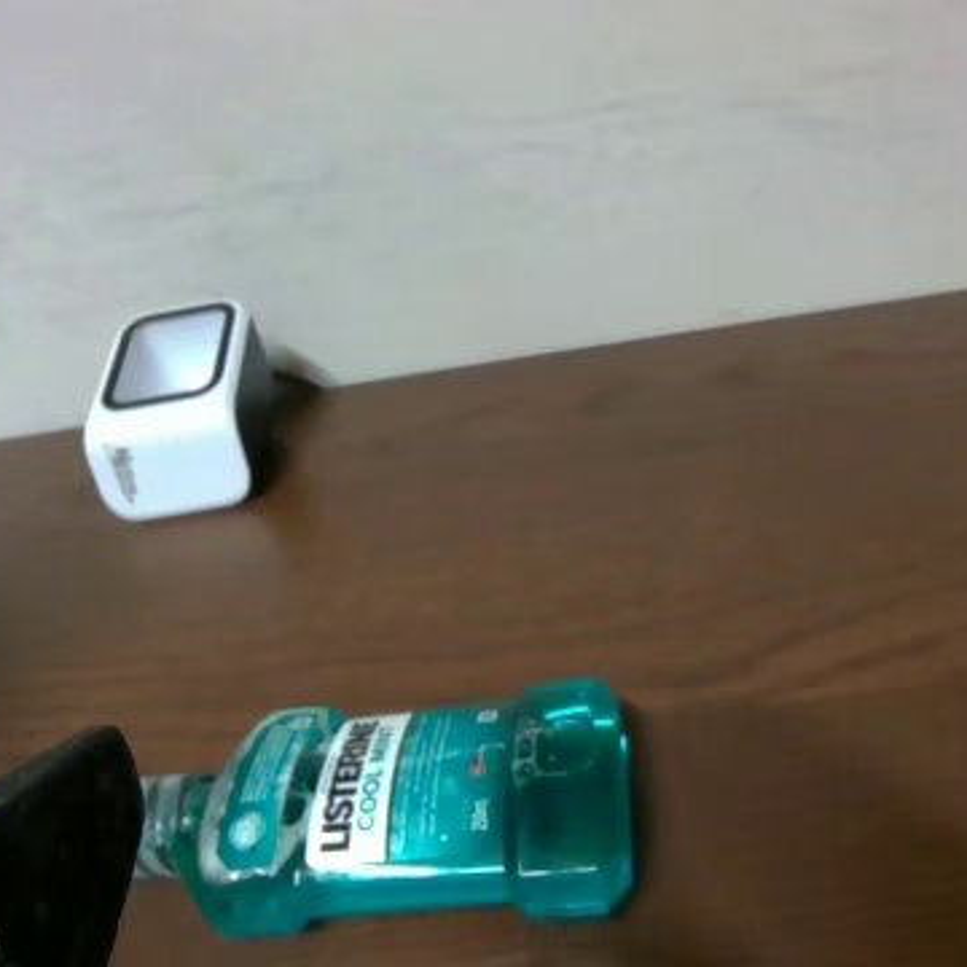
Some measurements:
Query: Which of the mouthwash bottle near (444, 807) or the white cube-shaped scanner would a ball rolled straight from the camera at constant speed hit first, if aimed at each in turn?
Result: the mouthwash bottle
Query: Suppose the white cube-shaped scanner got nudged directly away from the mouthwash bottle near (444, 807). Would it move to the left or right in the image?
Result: left
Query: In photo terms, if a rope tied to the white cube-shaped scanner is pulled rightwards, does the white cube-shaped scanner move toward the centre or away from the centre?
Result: toward the centre
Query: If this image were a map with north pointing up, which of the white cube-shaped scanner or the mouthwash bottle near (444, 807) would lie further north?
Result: the white cube-shaped scanner
